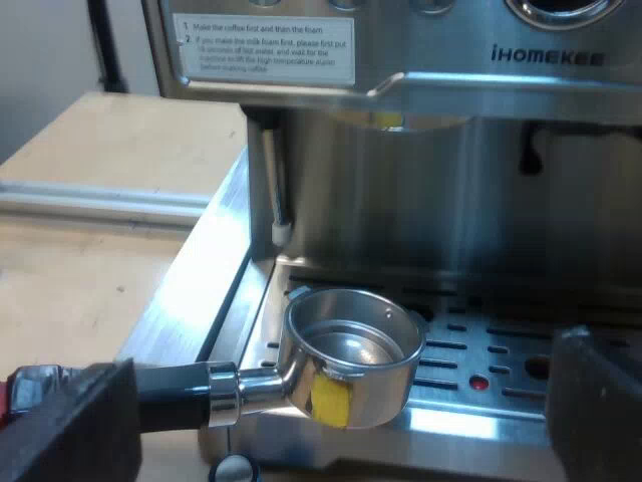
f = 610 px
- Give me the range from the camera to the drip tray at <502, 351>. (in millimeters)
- approx. 371 mm
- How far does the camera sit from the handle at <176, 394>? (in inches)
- approx. 9.4 in
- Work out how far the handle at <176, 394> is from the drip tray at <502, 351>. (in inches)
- approx. 8.3 in
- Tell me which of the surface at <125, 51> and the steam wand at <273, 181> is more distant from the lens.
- the surface at <125, 51>
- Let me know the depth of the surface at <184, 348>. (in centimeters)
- approx. 38.3 cm
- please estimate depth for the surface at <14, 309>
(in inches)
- approx. 19.2 in
